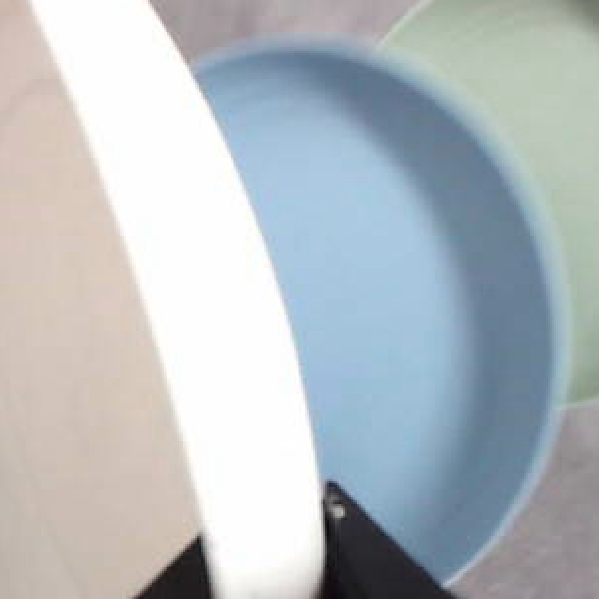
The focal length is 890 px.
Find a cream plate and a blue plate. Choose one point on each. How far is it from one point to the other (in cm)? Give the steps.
Cream plate: pixel (44, 333), depth ~ 18.9 cm
Blue plate: pixel (416, 312), depth ~ 29.4 cm
Difference across the image ~ 9.4 cm
Depth difference = 29.4 - 18.9 = 10.5 cm
Straight-line distance = sqrt(difference across the image**2 + depth difference**2) = sqrt(9.4**2 + 10.5**2) = 14.1 cm
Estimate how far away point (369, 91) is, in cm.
28.5
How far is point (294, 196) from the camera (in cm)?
31.2
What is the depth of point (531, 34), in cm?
39.2
